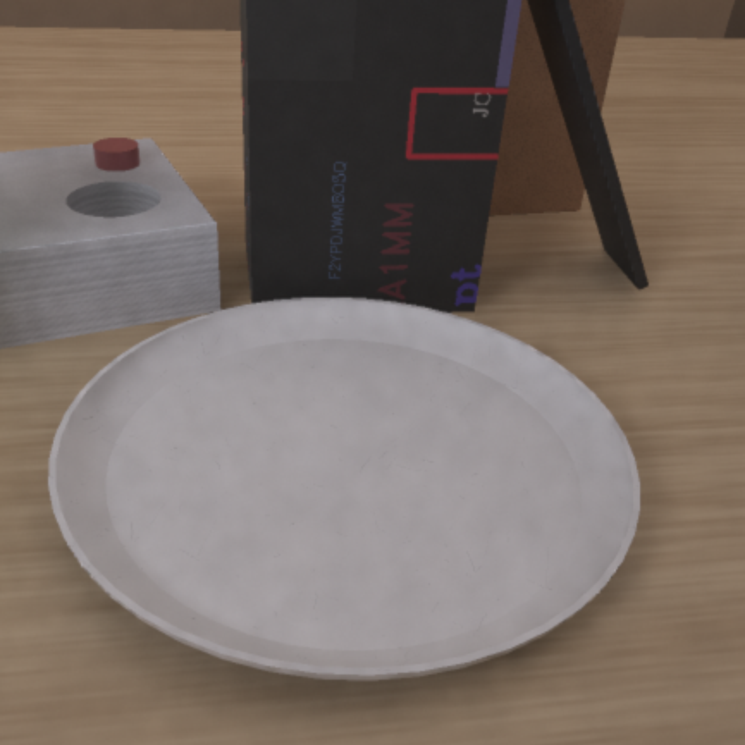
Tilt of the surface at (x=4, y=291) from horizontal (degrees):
90 deg
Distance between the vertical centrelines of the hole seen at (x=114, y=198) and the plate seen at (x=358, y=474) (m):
0.147m
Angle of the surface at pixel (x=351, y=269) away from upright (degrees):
0 deg
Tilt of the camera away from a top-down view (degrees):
57 deg
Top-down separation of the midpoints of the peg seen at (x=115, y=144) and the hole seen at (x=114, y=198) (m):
0.039m
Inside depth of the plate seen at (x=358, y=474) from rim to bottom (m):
0.010m
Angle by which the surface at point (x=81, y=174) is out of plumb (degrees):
90 deg
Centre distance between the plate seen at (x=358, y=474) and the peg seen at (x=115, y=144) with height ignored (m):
0.181m
